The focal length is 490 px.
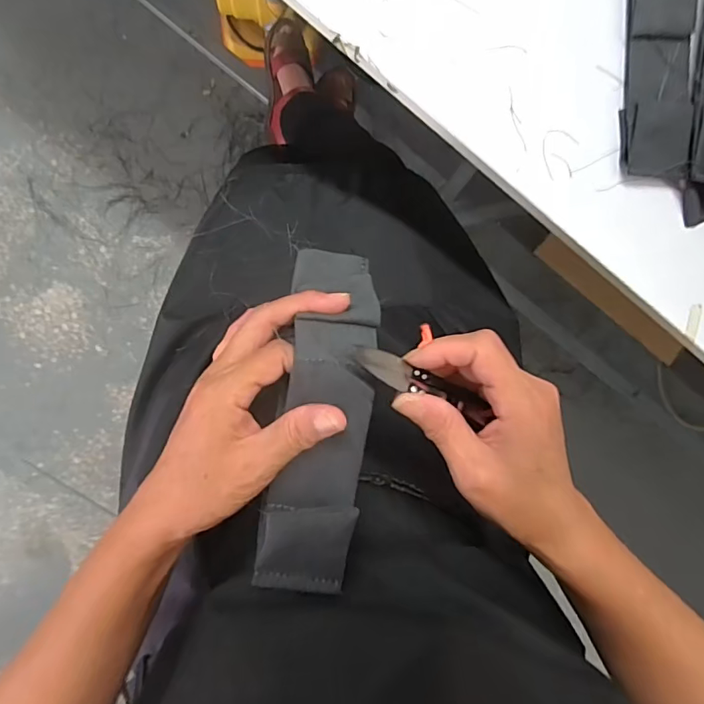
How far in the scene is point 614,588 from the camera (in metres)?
0.262

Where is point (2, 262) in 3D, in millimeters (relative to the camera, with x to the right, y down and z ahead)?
(-735, -194, 1040)

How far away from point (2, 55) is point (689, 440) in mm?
1732

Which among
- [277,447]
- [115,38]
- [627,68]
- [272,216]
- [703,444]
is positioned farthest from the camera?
[703,444]

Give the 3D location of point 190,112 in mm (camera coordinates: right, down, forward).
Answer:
(-344, -514, 1014)

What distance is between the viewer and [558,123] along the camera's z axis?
34.0cm

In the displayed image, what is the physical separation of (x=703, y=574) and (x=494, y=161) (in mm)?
1620

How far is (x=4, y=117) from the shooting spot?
984 millimetres

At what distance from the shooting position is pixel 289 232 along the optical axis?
474mm

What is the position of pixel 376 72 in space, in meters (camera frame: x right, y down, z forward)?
(0.017, -0.194, 0.323)

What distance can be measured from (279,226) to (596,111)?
11.29 inches

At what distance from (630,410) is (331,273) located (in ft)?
3.839

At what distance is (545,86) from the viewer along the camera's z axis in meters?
0.333

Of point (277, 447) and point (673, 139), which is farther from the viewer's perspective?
point (673, 139)

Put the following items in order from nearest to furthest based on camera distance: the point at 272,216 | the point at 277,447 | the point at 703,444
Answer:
the point at 277,447 → the point at 272,216 → the point at 703,444

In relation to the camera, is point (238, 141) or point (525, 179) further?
point (238, 141)

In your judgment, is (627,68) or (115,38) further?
(115,38)

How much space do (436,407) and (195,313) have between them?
0.854 ft

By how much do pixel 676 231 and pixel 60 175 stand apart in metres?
1.109

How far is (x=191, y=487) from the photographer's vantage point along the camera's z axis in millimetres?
243

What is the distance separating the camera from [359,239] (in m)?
0.476

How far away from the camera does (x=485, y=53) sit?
32.8 centimetres

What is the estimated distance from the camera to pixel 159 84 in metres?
0.993
